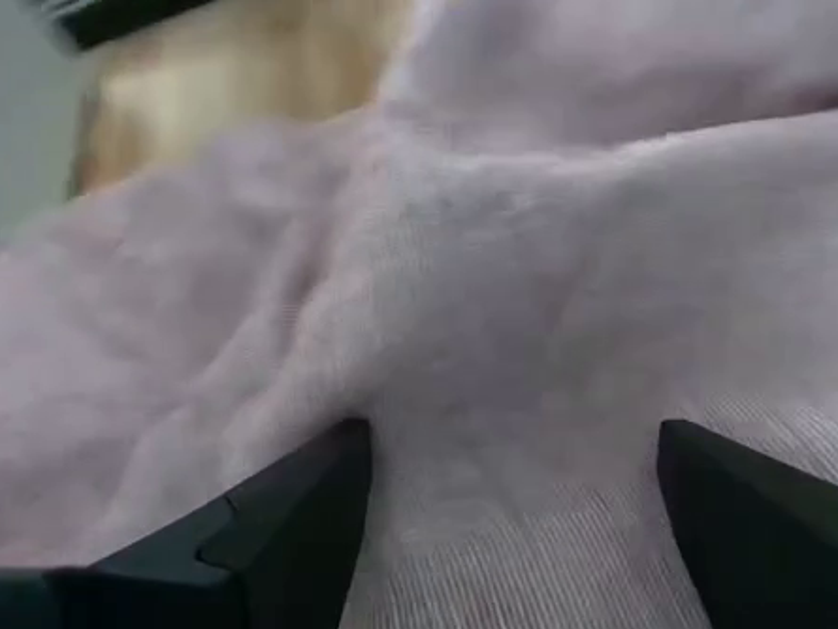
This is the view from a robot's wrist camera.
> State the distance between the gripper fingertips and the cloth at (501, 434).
My estimate: 0.8 centimeters.
